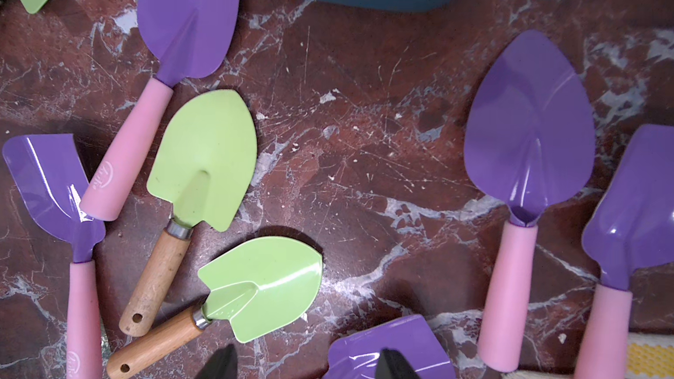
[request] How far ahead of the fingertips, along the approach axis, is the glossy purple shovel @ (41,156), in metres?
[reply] The along-axis distance from the fingertips to the glossy purple shovel @ (41,156) works out to 0.150 m.
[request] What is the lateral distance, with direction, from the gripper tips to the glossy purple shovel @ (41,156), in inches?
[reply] With respect to the gripper tips, the lateral displacement of the glossy purple shovel @ (41,156) is 8.1 in left.
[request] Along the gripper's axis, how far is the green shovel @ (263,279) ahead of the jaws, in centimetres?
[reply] Measured along the approach axis, the fingertips are short of the green shovel @ (263,279) by 12.5 cm.
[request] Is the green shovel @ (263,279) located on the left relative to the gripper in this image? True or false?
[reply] true
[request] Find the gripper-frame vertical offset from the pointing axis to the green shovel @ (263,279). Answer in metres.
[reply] In the gripper's own frame, the vertical correction needed to align with the green shovel @ (263,279) is 0.080 m down.
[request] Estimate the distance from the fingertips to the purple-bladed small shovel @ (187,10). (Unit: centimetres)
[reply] The gap between the jaw tips and the purple-bladed small shovel @ (187,10) is about 21.9 cm.
